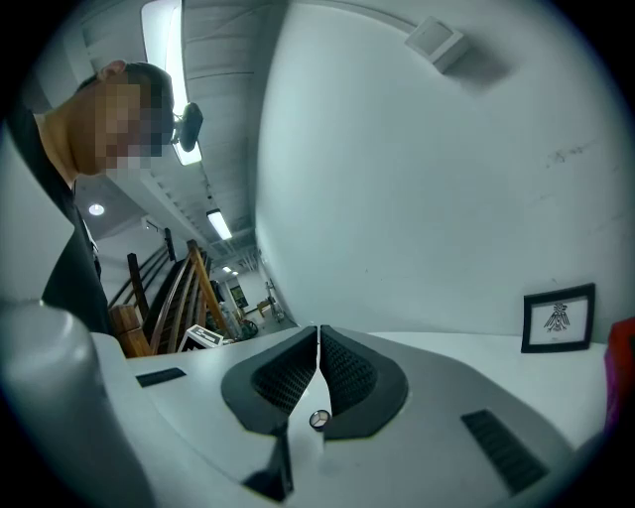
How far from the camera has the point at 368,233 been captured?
0.465 m

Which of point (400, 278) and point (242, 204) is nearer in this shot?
point (400, 278)

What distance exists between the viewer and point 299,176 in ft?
2.319

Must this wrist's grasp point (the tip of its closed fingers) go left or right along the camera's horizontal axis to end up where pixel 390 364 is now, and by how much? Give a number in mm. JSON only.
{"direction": "right", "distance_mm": 43}

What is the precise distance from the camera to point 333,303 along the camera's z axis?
35.35 inches

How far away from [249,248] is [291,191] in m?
3.373

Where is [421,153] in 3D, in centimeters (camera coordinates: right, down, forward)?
(21.8, -20.9, 23.9)

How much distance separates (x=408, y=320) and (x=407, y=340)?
75 mm

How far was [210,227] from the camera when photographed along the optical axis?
8.809 ft

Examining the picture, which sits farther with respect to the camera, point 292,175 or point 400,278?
point 292,175

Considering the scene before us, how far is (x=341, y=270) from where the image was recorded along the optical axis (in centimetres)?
68.9

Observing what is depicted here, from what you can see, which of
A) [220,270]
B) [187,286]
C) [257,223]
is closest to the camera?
[187,286]

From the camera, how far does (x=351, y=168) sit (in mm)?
417

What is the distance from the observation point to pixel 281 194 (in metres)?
1.016

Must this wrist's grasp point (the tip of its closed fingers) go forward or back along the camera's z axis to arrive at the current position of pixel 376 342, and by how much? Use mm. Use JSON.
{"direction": "back", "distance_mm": 28}

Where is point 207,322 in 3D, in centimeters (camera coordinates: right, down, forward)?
(-195.3, 125.6, 220.5)

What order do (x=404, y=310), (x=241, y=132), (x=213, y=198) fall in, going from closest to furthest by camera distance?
(x=404, y=310) < (x=241, y=132) < (x=213, y=198)

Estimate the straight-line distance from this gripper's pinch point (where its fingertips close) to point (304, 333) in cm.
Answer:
1.2

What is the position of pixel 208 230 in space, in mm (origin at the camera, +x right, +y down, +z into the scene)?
(-2277, -480, 2758)

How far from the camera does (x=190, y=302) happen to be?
5.005 ft

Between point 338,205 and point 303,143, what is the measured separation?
1.099ft

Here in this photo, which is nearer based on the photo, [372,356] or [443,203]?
[372,356]

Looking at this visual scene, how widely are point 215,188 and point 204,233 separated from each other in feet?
4.757

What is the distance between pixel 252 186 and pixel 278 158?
1169 mm

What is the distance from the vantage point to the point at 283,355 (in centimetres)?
7.2

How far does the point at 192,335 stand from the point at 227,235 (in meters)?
3.009

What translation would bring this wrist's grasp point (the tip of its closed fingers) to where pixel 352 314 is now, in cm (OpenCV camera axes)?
(19.8, 26.6, 63.5)
